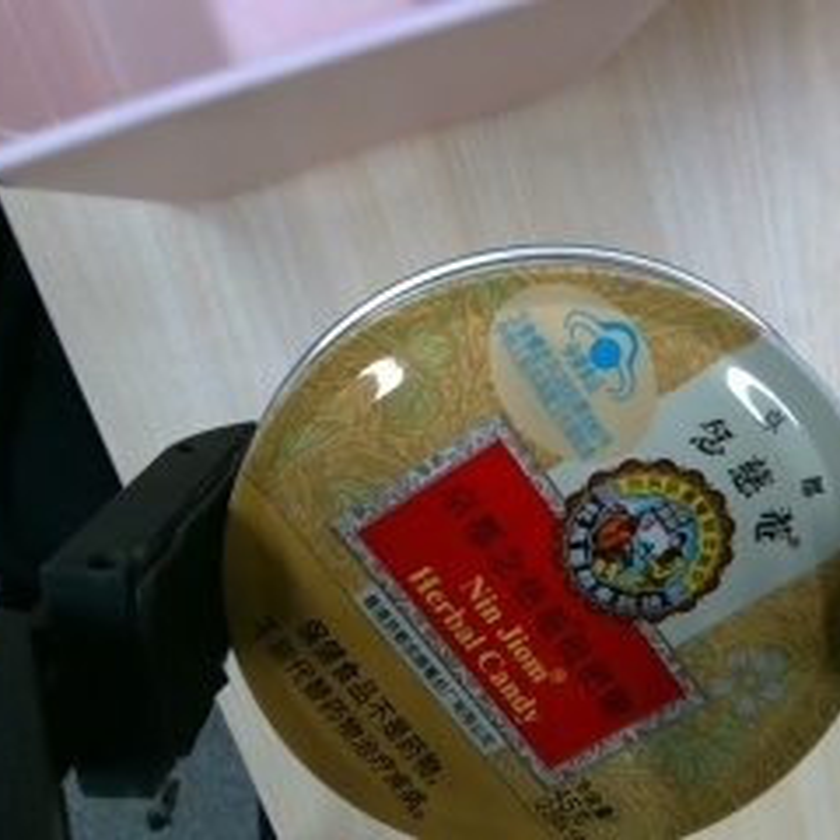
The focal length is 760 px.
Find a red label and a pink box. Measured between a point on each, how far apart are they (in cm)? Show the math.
Red label: pixel (572, 673), depth ≈ 7.1 cm
Pink box: pixel (36, 99), depth ≈ 21.8 cm
Gap in the image plane ≈ 17.7 cm
Depth gap = 21.8 - 7.1 = 14.7 cm
Straight-line distance = √(gap in the image plane² + depth gap²) = √(17.7² + 14.7²) = 23.0 cm
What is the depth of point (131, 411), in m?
0.239
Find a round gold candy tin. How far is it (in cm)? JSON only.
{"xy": [554, 551], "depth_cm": 6.8}
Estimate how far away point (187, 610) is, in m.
0.069
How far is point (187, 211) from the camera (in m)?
0.227
